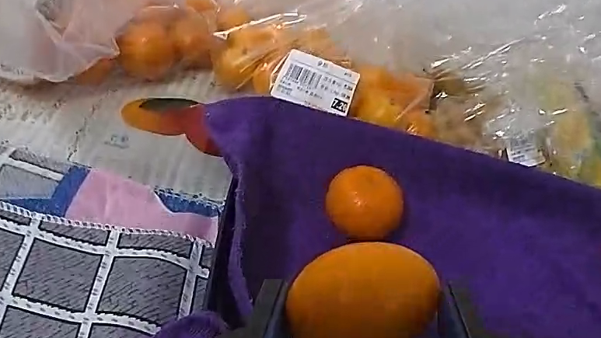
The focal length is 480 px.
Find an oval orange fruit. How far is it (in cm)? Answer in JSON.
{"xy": [361, 198], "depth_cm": 24.4}
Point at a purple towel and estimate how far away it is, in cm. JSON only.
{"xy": [534, 237], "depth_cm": 30.7}
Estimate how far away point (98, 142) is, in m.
0.245
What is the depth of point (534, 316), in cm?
25.4
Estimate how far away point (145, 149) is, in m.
0.256
